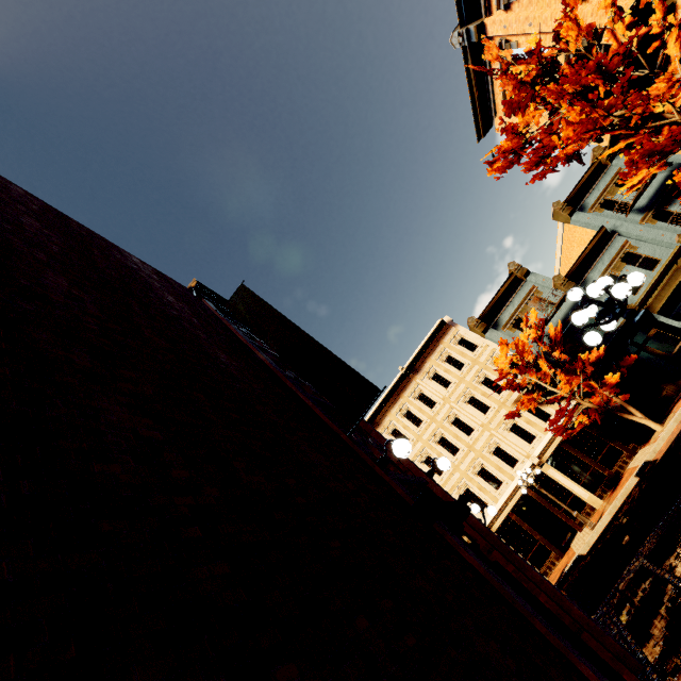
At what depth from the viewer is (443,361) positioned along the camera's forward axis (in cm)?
2491

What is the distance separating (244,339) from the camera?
7.95 m

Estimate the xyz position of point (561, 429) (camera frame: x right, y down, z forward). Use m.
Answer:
(11.67, 4.70, 18.00)

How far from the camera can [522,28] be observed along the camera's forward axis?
14.7 m

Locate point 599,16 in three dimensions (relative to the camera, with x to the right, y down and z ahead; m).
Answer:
(9.71, -12.14, 12.76)

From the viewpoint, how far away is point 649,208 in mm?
21719

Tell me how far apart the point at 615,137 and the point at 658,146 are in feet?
26.8

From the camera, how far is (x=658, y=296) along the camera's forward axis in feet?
65.1

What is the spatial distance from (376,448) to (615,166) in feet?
94.7

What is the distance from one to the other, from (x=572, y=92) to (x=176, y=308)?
537 inches

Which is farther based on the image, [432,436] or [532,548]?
[432,436]

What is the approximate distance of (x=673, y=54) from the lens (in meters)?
9.85

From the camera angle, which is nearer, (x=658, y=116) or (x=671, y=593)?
(x=671, y=593)

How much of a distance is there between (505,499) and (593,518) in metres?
4.07

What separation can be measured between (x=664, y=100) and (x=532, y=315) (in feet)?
41.8

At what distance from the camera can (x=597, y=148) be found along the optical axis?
2414cm

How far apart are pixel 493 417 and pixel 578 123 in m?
16.4

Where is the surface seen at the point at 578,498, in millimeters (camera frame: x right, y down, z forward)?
(12921, 8585, 18500)

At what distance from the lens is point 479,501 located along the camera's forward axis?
67.7 feet

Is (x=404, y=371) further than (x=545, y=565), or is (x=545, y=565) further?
(x=404, y=371)

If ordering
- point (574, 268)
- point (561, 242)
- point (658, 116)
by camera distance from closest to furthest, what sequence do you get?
point (658, 116) < point (574, 268) < point (561, 242)

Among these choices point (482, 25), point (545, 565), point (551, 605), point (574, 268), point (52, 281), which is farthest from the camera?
point (574, 268)

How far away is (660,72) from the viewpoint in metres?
10.5
